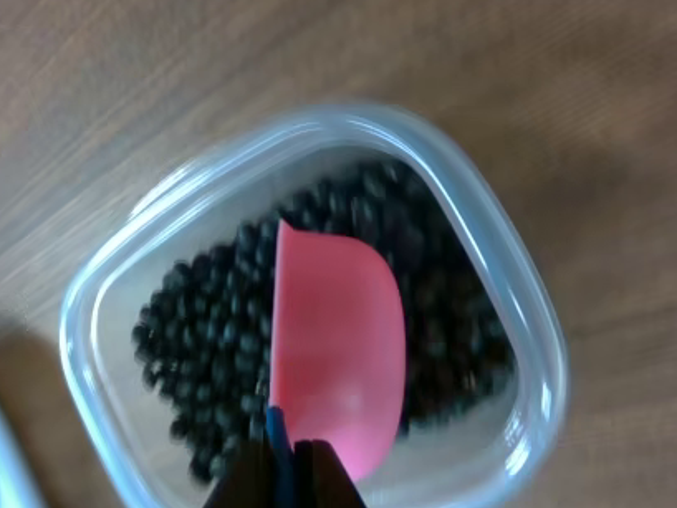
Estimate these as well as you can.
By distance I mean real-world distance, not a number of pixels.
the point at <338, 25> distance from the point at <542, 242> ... 109 mm
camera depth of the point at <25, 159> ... 286 mm
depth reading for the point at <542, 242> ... 191 mm
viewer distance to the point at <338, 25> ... 206 mm
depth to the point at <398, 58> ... 200 mm
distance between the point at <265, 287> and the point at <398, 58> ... 96 mm
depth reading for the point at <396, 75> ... 201 mm
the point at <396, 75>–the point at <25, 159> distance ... 214 mm
